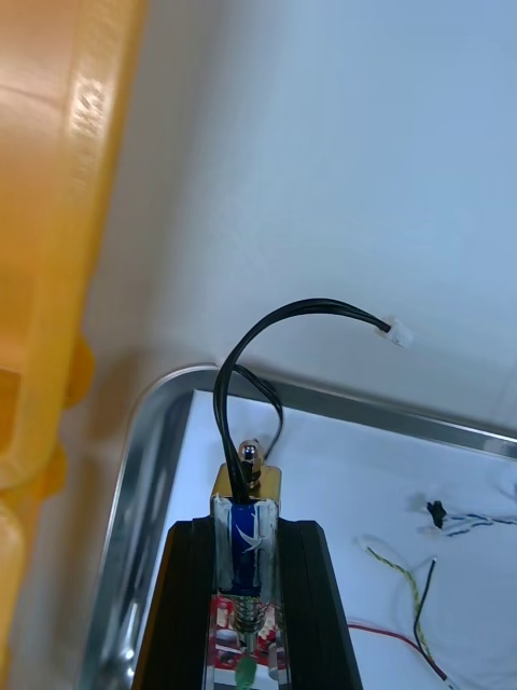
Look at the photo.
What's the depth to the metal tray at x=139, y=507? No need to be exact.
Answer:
Close to 22 centimeters.
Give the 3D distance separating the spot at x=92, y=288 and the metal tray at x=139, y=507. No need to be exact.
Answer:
Roughly 12 centimeters.
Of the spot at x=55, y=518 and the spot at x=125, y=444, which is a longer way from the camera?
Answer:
The spot at x=55, y=518 is further.
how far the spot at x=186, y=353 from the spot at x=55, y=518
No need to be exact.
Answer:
It comes to 13 centimeters.
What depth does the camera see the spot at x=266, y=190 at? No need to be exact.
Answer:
21 centimeters, roughly.
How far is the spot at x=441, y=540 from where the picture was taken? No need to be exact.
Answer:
I'd estimate 26 centimeters.
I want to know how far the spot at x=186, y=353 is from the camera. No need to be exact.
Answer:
About 23 centimeters from the camera.
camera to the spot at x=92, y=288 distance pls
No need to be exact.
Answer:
It's about 21 centimeters away.
